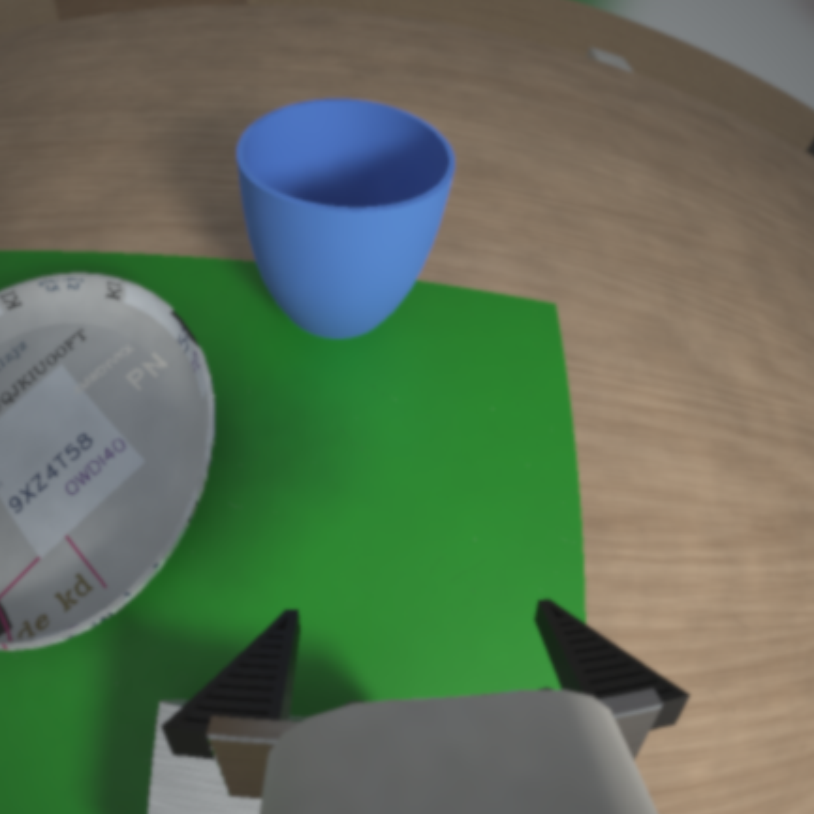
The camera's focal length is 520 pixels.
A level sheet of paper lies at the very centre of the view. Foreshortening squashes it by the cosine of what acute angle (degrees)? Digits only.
31
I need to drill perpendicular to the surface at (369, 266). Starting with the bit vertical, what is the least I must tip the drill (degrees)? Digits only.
87
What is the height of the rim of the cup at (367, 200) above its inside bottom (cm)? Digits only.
9.1
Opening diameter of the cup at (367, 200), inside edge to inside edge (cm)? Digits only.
8.6
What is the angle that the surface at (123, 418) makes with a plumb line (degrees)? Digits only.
90
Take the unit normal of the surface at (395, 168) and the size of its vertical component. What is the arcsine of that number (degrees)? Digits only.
3
